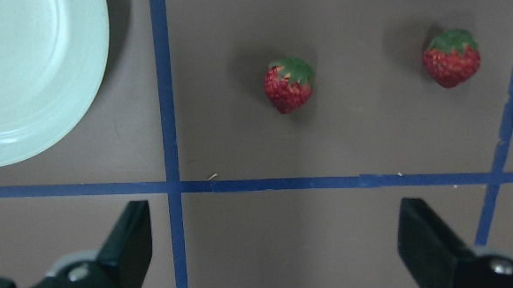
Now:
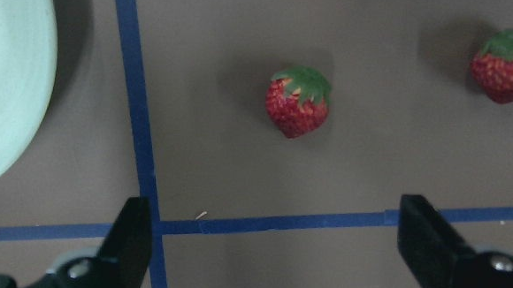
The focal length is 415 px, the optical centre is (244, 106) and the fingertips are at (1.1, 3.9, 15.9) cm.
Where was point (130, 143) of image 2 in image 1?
[158, 117]
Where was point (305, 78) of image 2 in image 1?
[294, 65]
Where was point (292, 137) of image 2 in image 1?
[284, 112]
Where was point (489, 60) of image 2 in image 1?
[434, 53]
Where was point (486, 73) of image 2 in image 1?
[432, 63]
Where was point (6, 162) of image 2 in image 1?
[64, 130]
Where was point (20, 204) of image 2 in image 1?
[70, 166]
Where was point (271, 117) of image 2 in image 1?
[268, 95]
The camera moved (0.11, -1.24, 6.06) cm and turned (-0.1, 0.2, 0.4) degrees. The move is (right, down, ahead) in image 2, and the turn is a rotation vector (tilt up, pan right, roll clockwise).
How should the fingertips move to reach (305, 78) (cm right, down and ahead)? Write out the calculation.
In image 1: (294, 65)
Lens distortion: small
With the camera's turn undone = (294, 65) rotated by (0.1, -0.2, -0.4) degrees = (292, 64)
Shift in y = 64 - 78 = -14 px
Pixels from centre = 64 - 106 = -42 px
Depth = (focal length * move down - pixels from centre * move ahead) / shift = (415 * (-1.24) - (-42) * 6.06) / (-14) = (-514.6 - (-254.52)) / (-14) = -260.08 / (-14) = 18.6 cm
Right of the camera = (x - centre x) * depth / focal length = (305 - 244) * 18.6 / 415 = 2.7 cm
Down from the camera = (y - centre y) * depth / focal length = (78 - 106) * 18.6 / 415 = -1.3 cm
Offset = (right, down, depth) - fingertips = (2.7, -1.3, 18.6) - (1.1, 3.9, 15.9) = (1.6, -5.2, 2.7) cm
Would the fingertips close on that exact spot? no
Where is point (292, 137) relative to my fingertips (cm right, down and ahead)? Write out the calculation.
In image 1: (284, 112)
Lens distortion: small
With the camera's turn undone = (284, 112) rotated by (0.1, -0.2, -0.4) degrees = (283, 111)
Shift in y = 111 - 137 = -26 px
Pixels from centre = 111 - 106 = 5 px
Depth = (focal length * move down - pixels from centre * move ahead) / shift = (415 * (-1.24) - 5 * 6.06) / (-26) = (-514.6 - 30.3) / (-26) = -544.9 / (-26) = 21.0 cm
Right of the camera = (x - centre x) * depth / focal length = (292 - 244) * 21.0 / 415 = 2.4 cm
Down from the camera = (y - centre y) * depth / focal length = (137 - 106) * 21.0 / 415 = 1.6 cm
Offset = (right, down, depth) - fingertips = (2.4, 1.6, 21.0) - (1.1, 3.9, 15.9) = (1.3, -2.3, 5.1) cm
Would the fingertips close on that exact spot? no
